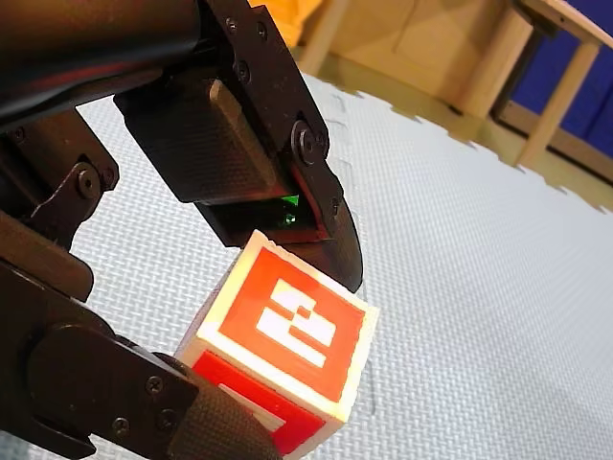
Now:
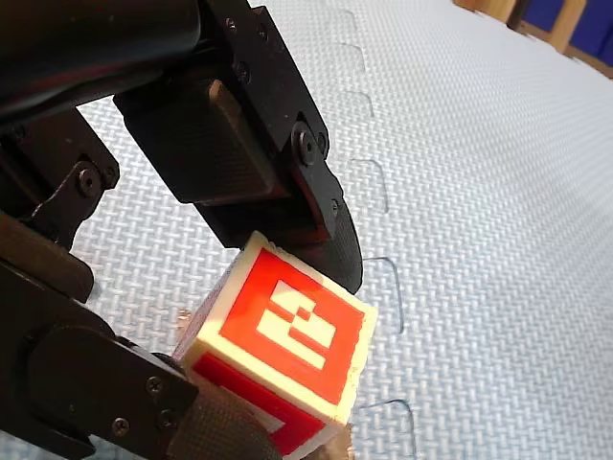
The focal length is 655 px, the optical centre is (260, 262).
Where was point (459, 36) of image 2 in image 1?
[452, 182]
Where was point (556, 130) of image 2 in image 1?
[535, 291]
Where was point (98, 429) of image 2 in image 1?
on the gripper
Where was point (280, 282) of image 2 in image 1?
moved
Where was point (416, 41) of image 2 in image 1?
[411, 195]
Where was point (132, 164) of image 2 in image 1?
hidden
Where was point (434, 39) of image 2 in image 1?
[428, 190]
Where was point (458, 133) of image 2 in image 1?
[442, 313]
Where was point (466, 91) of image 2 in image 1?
[455, 256]
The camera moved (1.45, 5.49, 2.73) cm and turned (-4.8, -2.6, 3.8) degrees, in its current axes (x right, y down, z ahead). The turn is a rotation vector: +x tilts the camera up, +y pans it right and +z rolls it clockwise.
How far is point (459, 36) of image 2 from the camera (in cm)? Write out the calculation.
Match in image 1: (452, 182)
Lens distortion: too large to triangulate
Depth ≈ 42.3 cm
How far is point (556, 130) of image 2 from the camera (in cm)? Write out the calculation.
Match in image 1: (535, 291)
Lens distortion: too large to triangulate
Depth ≈ 35.0 cm
